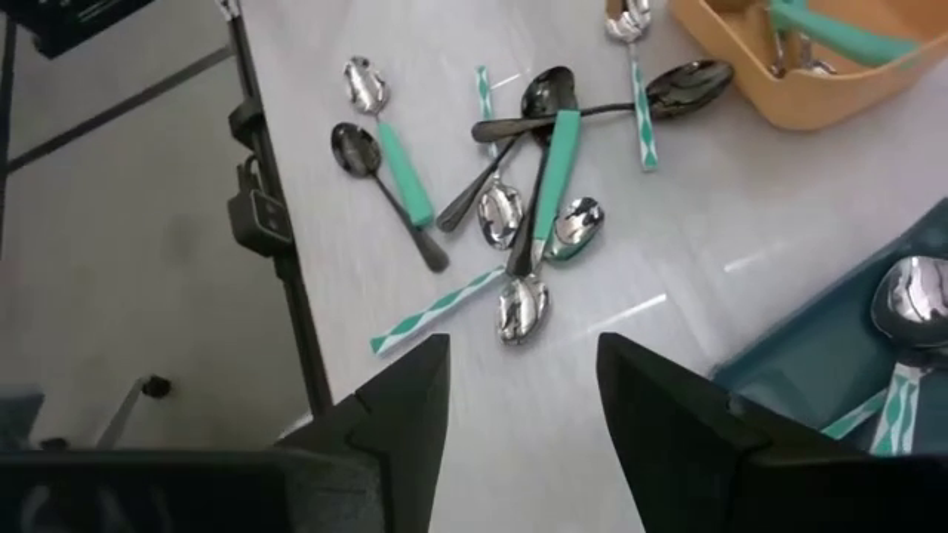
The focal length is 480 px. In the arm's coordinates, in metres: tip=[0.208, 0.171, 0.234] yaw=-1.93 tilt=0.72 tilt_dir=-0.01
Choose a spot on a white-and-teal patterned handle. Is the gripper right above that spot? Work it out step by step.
White-and-teal patterned handle: pixel (893, 437)
Where the gripper would land: (590, 397)
Error right in the image ~ 0.158 m
Error up in the image ~ -0.025 m
Image right, in the arm's axes = (cos(yaw), sin(yaw)) = (cos(-1.93), sin(-1.93)) = (-0.352, -0.936)
Image up, in the arm's axes = (-sin(yaw), cos(yaw)) = (0.936, -0.352)
Move = error right * image right + error up * image up = 0.158 * (-0.352, -0.936) + (-0.025) * (0.936, -0.352) = (-0.079, -0.139) m
Goal = tip + move = (0.208, 0.171) + (-0.079, -0.139) = (0.129, 0.032) m
Distance to move = sqrt((-0.079)**2 + (-0.139)**2) = 0.160 m
Lined up (within 0.02 m)? 0.160 >= 0.02, so no
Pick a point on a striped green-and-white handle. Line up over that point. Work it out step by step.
Striped green-and-white handle: pixel (412, 324)
Where the gripper would land: (590, 397)
Error right in the image ~ -0.132 m
Error up in the image ~ 0.056 m
Image right, in the arm's axes = (cos(yaw), sin(yaw)) = (cos(-1.93), sin(-1.93)) = (-0.352, -0.936)
Image up, in the arm's axes = (-sin(yaw), cos(yaw)) = (0.936, -0.352)
Move = error right * image right + error up * image up = -0.132 * (-0.352, -0.936) + 0.056 * (0.936, -0.352) = (0.099, 0.104) m
Goal = tip + move = (0.208, 0.171) + (0.099, 0.104) = (0.307, 0.275) m
Distance to move = sqrt(0.099**2 + 0.104**2) = 0.144 m
Lined up to begin with (within 0.02 m)? 0.144 >= 0.02, so no
